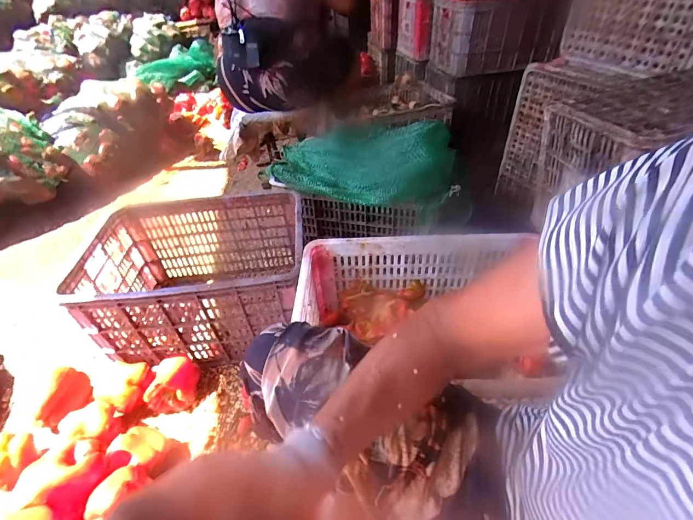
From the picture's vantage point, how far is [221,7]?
50.16 inches

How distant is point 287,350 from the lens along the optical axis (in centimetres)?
39.9

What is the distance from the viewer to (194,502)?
0.702ft

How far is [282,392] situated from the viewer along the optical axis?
14.94 inches

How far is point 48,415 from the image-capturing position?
2.542 ft

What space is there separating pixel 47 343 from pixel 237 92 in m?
1.046

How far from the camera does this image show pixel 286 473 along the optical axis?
24.5 cm

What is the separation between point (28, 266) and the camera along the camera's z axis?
129.8 centimetres

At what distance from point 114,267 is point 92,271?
0.304 feet

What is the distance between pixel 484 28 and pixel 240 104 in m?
1.121

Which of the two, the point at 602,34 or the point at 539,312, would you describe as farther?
the point at 602,34

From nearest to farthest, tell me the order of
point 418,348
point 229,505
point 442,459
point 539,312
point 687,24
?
point 229,505 < point 539,312 < point 418,348 < point 442,459 < point 687,24

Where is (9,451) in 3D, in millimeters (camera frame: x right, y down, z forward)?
(-657, 372, 691)

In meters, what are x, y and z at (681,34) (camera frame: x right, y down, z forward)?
(0.717, -0.483, 0.760)

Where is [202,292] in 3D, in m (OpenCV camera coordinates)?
(-0.298, 0.067, 0.733)

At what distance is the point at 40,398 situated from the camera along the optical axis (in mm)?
847

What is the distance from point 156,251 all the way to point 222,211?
27.1 centimetres

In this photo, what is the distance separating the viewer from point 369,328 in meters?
0.770

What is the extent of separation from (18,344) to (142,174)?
1.044m

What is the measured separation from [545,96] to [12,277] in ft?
6.107

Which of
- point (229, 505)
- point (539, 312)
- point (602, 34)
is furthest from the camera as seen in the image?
point (602, 34)

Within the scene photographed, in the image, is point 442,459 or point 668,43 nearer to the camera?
point 442,459

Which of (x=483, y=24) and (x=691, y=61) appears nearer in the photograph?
(x=691, y=61)
